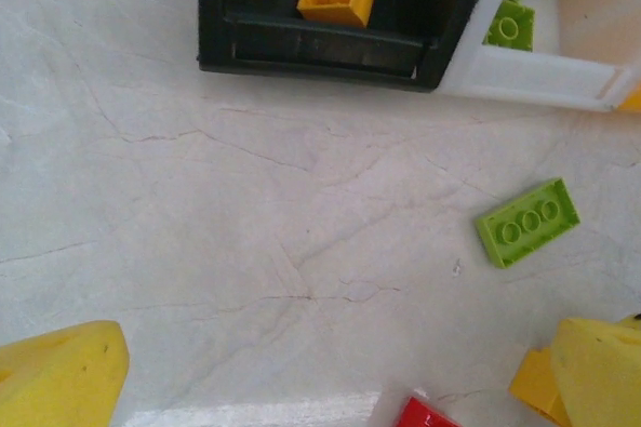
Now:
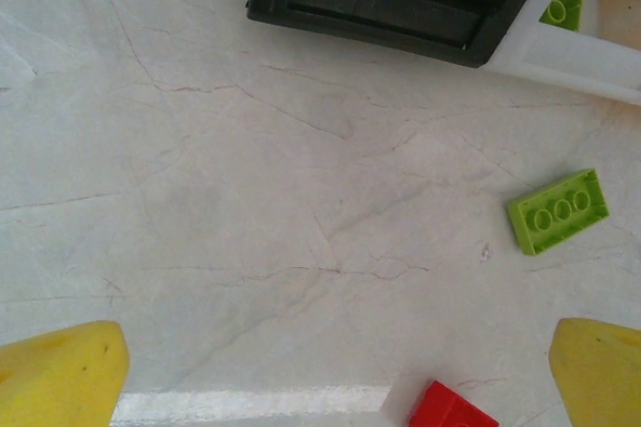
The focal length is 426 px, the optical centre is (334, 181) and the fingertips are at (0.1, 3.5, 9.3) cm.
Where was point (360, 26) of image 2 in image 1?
[307, 67]
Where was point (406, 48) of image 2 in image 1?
[357, 81]
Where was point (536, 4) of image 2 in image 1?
[476, 30]
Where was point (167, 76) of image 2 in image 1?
[132, 128]
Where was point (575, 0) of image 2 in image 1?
[527, 16]
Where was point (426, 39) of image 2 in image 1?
[374, 72]
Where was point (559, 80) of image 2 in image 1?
[513, 97]
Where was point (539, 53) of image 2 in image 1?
[489, 74]
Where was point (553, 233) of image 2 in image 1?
[523, 244]
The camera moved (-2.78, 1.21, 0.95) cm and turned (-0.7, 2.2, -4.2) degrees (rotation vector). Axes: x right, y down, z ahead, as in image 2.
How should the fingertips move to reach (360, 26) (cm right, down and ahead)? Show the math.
In image 1: (307, 67)
Lens distortion: small
Without the rotation = (307, 67) rotated by (0.7, -2.2, 4.2) degrees = (299, 59)
Shift in x = 299 - 360 = -61 px
Pixels from centre = 299 - 334 = -35 px
Depth = (focal length * move right - pixels from centre * move ahead) / shift = (426 * (-2.78) - (-35) * 0.95) / (-61) = (-1184.28 - (-33.25)) / (-61) = -1151.03 / (-61) = 18.9 cm
Right of the camera = (x - centre x) * depth / focal length = (360 - 334) * 18.9 / 426 = 1.2 cm
Down from the camera = (y - centre y) * depth / focal length = (26 - 181) * 18.9 / 426 = -6.9 cm
Offset = (right, down, depth) - fingertips = (1.2, -6.9, 18.9) - (0.1, 3.5, 9.3) = (1.1, -10.4, 9.6) cm
Would closing now pinch that exact spot? no
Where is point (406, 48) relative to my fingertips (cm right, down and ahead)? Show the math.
In image 1: (357, 81)
Lens distortion: small
Without the rotation = (357, 81) rotated by (0.7, -2.2, 4.2) degrees = (348, 77)
Shift in x = 348 - 406 = -58 px
Pixels from centre = 348 - 334 = 14 px
Depth = (focal length * move right - pixels from centre * move ahead) / shift = (426 * (-2.78) - 14 * 0.95) / (-58) = (-1184.28 - 13.3) / (-58) = -1197.58 / (-58) = 20.6 cm
Right of the camera = (x - centre x) * depth / focal length = (406 - 334) * 20.6 / 426 = 3.5 cm
Down from the camera = (y - centre y) * depth / focal length = (48 - 181) * 20.6 / 426 = -6.4 cm
Offset = (right, down, depth) - fingertips = (3.5, -6.4, 20.6) - (0.1, 3.5, 9.3) = (3.4, -9.9, 11.3) cm
Would closing now pinch that exact spot? no
